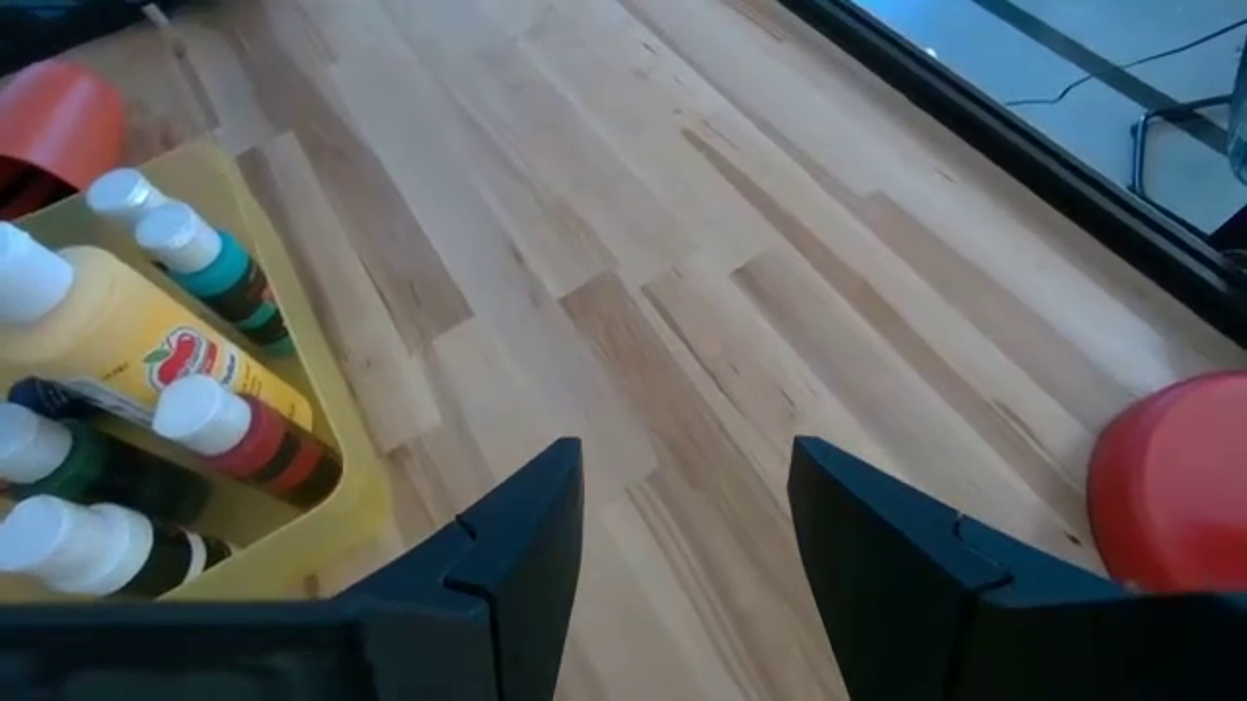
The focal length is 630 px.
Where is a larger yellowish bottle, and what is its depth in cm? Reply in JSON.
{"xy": [98, 333], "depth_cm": 22.2}
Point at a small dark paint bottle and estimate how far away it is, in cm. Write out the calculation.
Pixel: (236, 431)
Edges: (232, 477), (265, 406)
Size in the image = √((265 - 232)² + (477 - 406)²) = 78 px
Real size ≈ 3.2 cm
Distance = focal length × real size / size in the image = 630 × 3.2 / 78 = 25.8 cm
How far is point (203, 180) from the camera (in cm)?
36.3
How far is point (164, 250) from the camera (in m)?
0.284
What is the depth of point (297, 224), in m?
0.416
